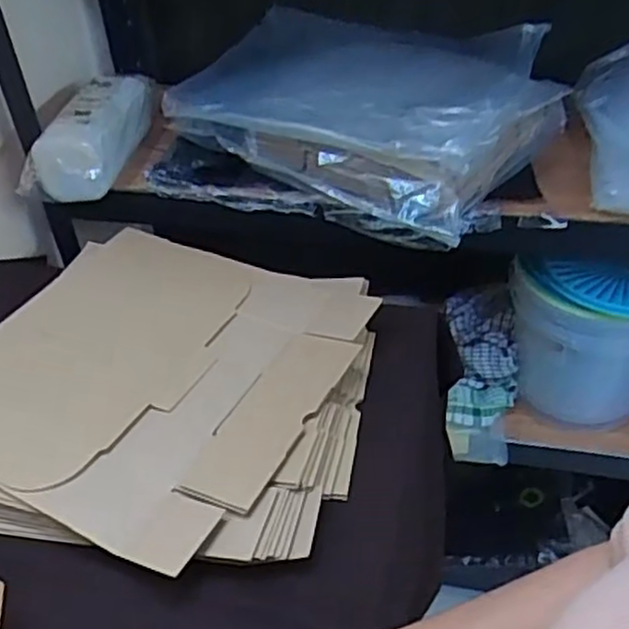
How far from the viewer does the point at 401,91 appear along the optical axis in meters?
0.868

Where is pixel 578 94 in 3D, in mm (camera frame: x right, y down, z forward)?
(327, -272, 926)

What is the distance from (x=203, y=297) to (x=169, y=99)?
0.805 ft

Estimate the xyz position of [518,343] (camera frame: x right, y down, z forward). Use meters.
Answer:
(0.284, 0.042, 1.031)

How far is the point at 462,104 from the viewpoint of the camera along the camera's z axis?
0.801 metres

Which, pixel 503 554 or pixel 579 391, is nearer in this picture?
pixel 579 391

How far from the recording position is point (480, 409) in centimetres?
102.4

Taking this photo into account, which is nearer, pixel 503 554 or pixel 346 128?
pixel 346 128

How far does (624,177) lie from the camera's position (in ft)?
2.575

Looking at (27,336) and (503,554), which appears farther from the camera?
(503,554)

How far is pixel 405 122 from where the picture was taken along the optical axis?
30.15 inches

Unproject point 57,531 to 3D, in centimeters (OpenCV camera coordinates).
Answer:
(-21.0, 17.8, 58.6)

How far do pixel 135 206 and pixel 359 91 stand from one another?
0.306 m

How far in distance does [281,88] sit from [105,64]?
33.0 centimetres

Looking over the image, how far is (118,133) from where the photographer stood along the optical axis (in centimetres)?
88.2

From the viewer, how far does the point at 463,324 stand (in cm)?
109.1

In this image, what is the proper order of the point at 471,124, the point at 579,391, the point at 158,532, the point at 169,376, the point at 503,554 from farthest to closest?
the point at 503,554, the point at 579,391, the point at 471,124, the point at 169,376, the point at 158,532

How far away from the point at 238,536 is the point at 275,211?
0.410m

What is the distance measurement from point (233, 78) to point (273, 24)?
0.099 m

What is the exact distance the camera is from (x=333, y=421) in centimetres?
65.1

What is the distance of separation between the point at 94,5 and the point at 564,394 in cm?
82.7

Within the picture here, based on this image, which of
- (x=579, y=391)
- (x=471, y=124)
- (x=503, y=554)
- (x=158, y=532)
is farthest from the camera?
(x=503, y=554)

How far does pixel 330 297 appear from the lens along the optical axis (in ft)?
2.536
